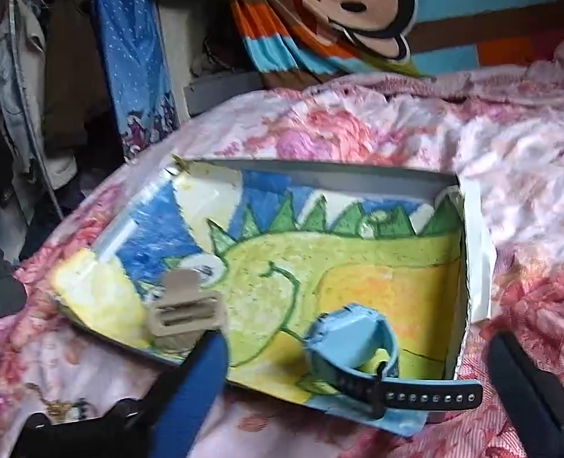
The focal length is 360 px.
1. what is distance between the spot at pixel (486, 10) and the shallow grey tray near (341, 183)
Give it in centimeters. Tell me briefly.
Approximately 134.6 cm.
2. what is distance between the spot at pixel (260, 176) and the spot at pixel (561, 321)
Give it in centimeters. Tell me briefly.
Approximately 33.6 cm.
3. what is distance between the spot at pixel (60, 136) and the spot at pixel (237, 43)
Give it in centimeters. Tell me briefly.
Approximately 77.2 cm.
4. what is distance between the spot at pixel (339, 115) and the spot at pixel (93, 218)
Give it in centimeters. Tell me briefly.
Approximately 46.0 cm.
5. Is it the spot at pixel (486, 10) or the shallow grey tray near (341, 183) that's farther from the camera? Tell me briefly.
Probably the spot at pixel (486, 10).
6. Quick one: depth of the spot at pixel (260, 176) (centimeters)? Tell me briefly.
It's roughly 41.1 cm from the lens.
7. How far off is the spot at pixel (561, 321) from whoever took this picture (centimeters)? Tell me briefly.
It's about 17.7 cm away.
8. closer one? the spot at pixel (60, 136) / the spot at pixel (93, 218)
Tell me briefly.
The spot at pixel (93, 218) is nearer the lens.
